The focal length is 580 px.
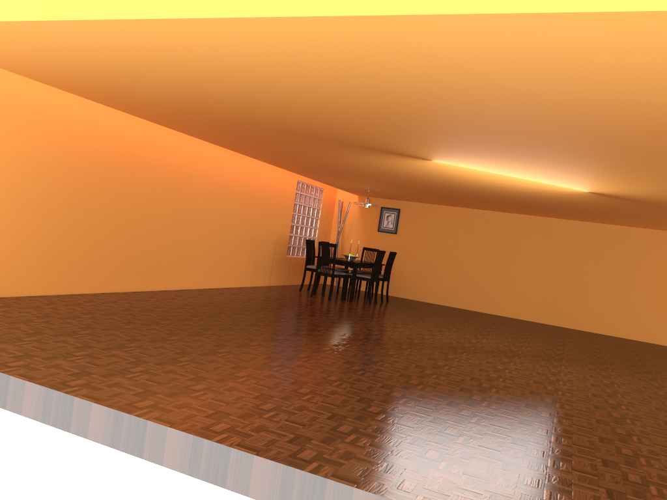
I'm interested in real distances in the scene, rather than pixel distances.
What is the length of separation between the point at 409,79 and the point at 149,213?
4.15 meters

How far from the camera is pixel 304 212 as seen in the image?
9733 millimetres

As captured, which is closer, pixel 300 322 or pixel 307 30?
pixel 307 30

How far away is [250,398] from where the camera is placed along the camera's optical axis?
297 centimetres

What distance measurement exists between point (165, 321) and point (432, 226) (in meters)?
6.29

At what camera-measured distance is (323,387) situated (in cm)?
340

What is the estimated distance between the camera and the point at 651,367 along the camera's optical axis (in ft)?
20.3

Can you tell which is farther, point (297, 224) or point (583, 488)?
point (297, 224)

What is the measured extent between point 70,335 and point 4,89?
2143 millimetres

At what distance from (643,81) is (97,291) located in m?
5.03

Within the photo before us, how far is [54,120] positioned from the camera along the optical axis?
4.98 meters

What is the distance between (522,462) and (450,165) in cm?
330

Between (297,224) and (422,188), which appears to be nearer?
(422,188)

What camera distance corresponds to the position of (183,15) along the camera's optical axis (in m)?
2.46

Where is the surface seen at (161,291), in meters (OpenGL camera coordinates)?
(-1.94, -0.47, -6.53)

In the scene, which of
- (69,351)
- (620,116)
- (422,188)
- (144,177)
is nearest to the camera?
(620,116)

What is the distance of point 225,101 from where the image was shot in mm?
4023

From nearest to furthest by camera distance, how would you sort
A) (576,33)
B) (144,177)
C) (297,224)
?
(576,33) → (144,177) → (297,224)

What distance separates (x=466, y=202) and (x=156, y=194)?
15.7ft

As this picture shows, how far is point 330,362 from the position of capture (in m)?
4.10

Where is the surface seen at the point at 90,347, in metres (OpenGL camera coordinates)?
(-1.49, -0.60, -3.55)

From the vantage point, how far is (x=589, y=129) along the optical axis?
10.9 ft

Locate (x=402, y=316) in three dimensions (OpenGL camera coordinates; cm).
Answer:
(89, -86, -747)
